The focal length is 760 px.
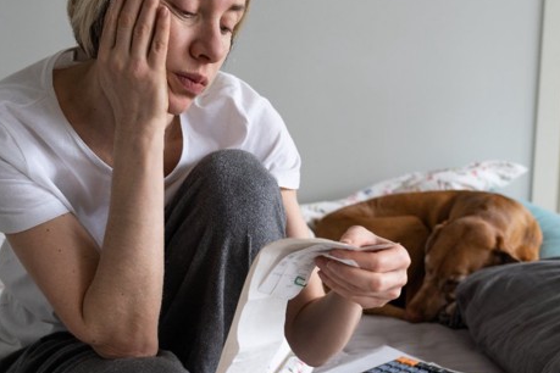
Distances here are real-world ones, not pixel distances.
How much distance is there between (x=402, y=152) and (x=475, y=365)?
4.75 feet

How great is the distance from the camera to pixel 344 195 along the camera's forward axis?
9.02 feet

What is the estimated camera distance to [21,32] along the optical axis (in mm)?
2719

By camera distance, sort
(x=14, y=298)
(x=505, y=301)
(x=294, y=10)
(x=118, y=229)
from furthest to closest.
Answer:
(x=294, y=10) > (x=505, y=301) > (x=14, y=298) > (x=118, y=229)

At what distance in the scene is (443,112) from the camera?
2690mm

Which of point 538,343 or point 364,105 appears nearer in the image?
point 538,343

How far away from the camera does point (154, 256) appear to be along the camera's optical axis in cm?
94

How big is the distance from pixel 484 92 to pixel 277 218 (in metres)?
1.81

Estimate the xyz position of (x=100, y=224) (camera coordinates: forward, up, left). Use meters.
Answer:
(1.10, -0.06, 0.26)

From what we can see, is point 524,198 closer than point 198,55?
No

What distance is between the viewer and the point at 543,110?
8.68 ft

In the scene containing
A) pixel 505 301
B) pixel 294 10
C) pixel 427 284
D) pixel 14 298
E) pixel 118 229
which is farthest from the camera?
pixel 294 10

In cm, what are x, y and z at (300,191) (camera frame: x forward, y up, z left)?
(276, -2, -8)

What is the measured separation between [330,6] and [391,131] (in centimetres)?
49

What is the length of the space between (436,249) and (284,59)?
43.3 inches

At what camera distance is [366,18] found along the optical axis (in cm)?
266

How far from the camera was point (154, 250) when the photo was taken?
3.10ft

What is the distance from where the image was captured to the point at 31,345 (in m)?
1.05

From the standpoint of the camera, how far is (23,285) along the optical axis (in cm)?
108

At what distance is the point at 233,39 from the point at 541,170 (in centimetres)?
184

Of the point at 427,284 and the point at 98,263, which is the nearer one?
the point at 98,263

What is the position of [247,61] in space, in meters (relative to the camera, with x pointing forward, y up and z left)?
(2.70, 0.44, 0.12)

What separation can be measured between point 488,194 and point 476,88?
28.3 inches
